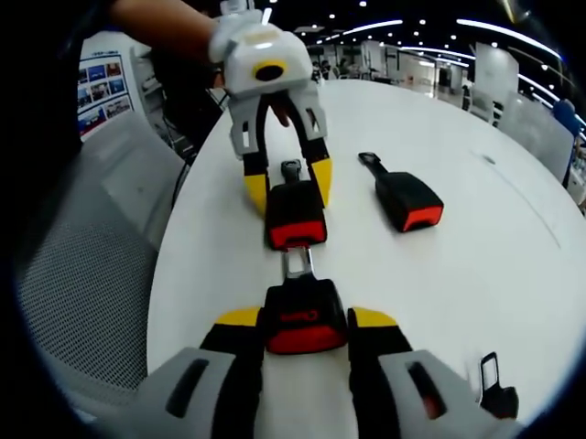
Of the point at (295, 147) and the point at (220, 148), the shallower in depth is the point at (295, 147).
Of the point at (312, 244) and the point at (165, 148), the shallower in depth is the point at (312, 244).
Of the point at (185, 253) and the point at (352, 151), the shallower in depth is the point at (185, 253).
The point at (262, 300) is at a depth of 14 centimeters.
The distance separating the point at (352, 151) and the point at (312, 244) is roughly 19 centimeters.
